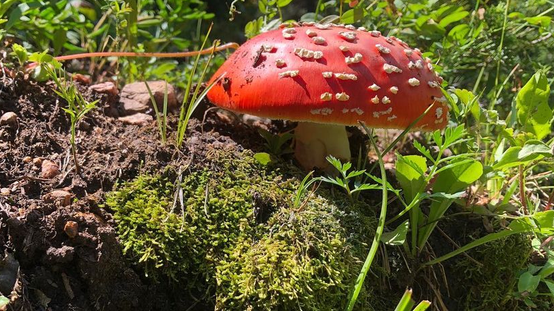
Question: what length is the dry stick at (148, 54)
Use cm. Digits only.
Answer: 12.8

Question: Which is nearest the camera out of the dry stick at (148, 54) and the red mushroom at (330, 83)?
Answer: red mushroom

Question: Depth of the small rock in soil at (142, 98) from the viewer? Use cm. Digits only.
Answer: 47.7

